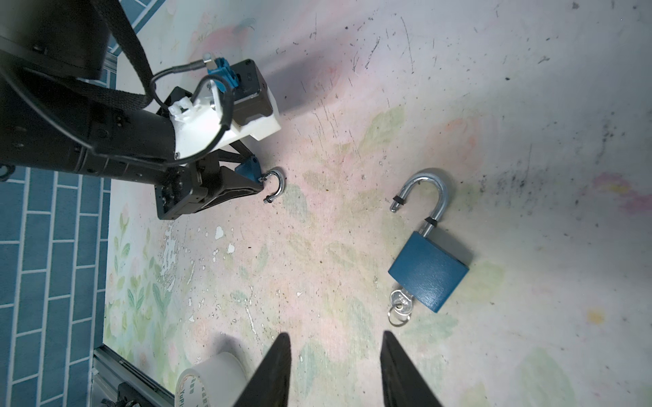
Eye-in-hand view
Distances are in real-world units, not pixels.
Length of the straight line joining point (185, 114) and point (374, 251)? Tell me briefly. Around 18.5 cm, point to point.
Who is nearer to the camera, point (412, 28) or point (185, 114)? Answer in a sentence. That's point (185, 114).
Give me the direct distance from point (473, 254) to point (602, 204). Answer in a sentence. It's about 7.4 cm.
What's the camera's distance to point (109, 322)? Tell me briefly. About 55.2 cm from the camera.
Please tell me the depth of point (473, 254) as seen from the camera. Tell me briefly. Looks like 16.9 cm.
